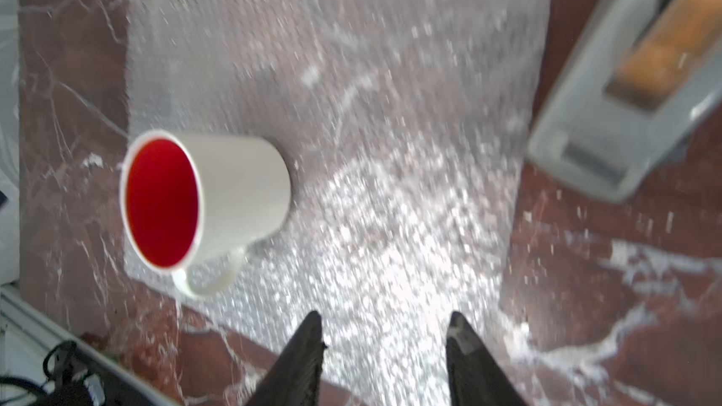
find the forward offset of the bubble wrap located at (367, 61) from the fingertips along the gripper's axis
159 mm
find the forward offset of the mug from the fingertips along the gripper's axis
76 mm
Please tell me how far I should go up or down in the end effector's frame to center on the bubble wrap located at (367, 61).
55 mm up
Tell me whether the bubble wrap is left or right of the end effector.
left
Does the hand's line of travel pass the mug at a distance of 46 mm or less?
no
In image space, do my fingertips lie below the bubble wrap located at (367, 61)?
yes
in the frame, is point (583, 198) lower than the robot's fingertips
no
